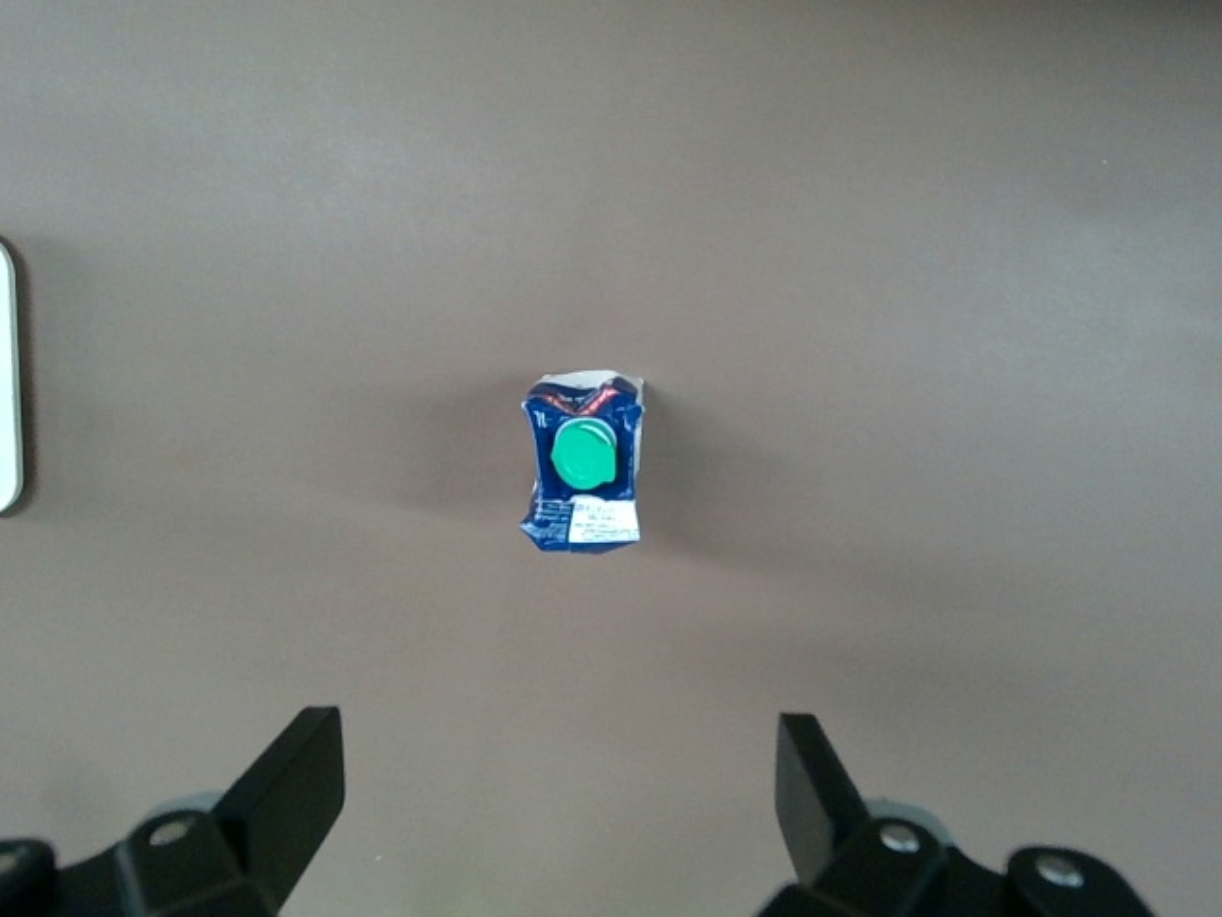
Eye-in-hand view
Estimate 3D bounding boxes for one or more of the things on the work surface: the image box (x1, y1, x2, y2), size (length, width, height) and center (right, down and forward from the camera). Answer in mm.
1. blue carton with green cap: [521, 371, 645, 554], [83, 58, 200], [-10, -11, 452] mm

